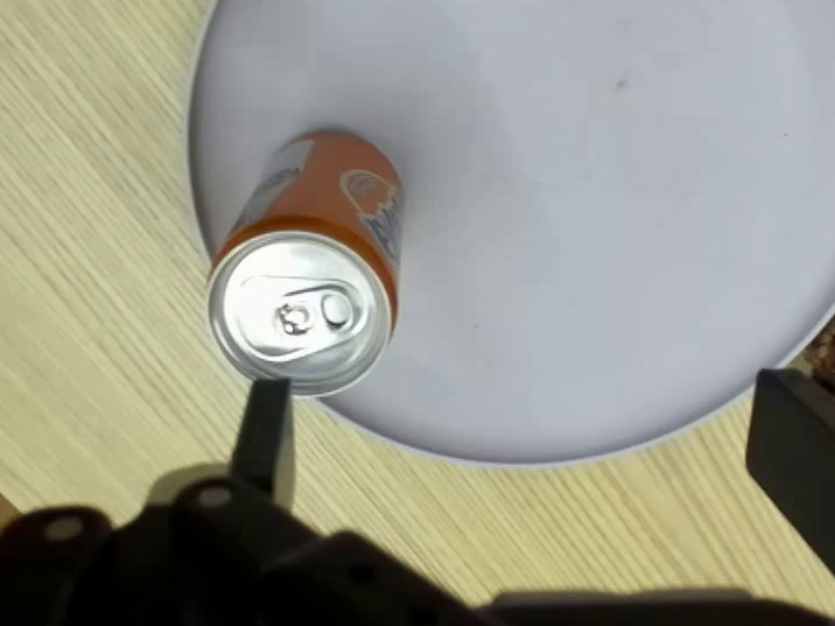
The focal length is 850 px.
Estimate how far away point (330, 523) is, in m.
0.412
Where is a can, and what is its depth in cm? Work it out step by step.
Location: (304, 265)
Edges: (215, 258), (398, 266)
Size in pixels = sqrt((398 - 215)^2 + (266 - 258)^2) = 183 px
True size: about 5.2 cm
Distance from the camera = focal length * true size / size in pixels = 850 * 5.2 / 183 = 24.2 cm
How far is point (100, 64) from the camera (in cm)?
32.0
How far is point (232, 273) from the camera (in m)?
0.242
